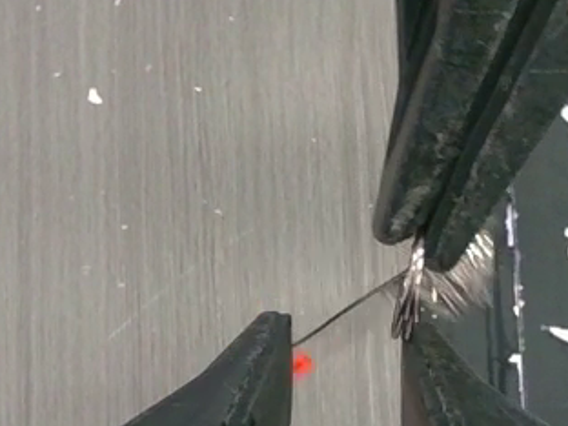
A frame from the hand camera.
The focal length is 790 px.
Of point (153, 81) and point (228, 388), the one farther from the camera is point (153, 81).
From the look of it, point (146, 248) is 48cm from the camera.
Out of point (450, 42) and point (153, 377), the one further from the camera is point (153, 377).
Comparing how far point (523, 79) and point (310, 179) are from the camera, the nearer is point (523, 79).
The Euclidean distance from point (310, 179) to point (146, 248) measures 11cm.
